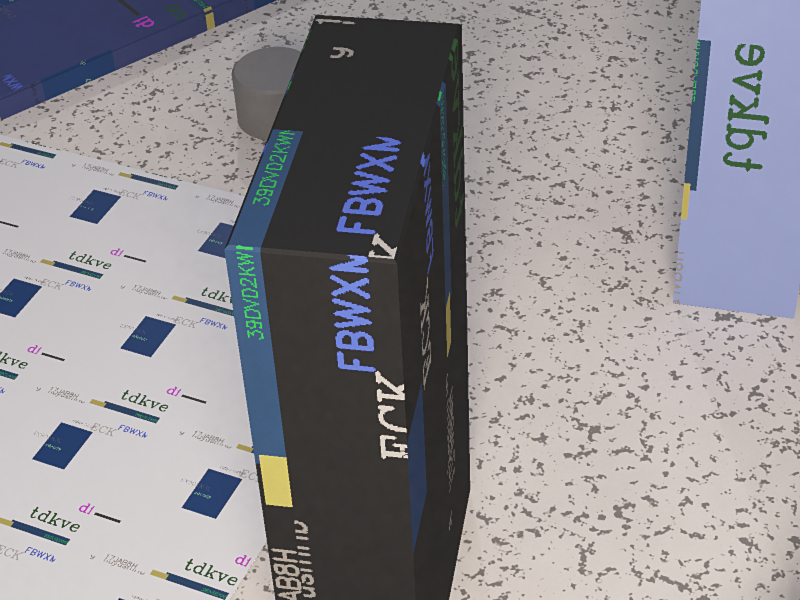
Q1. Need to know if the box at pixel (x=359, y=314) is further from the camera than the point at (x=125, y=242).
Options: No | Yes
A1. No

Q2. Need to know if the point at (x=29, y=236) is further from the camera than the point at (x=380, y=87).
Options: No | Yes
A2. Yes

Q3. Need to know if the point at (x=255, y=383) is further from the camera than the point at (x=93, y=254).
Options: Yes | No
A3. No

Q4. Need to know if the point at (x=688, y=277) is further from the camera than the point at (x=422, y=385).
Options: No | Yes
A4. Yes

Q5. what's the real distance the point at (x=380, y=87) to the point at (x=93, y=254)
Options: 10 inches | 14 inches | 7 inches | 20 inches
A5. 10 inches

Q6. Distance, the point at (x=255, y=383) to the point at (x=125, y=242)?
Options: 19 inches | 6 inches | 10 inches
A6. 10 inches

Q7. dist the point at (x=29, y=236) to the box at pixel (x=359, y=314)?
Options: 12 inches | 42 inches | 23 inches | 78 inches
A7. 12 inches

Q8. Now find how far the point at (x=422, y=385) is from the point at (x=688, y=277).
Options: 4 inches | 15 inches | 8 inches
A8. 8 inches

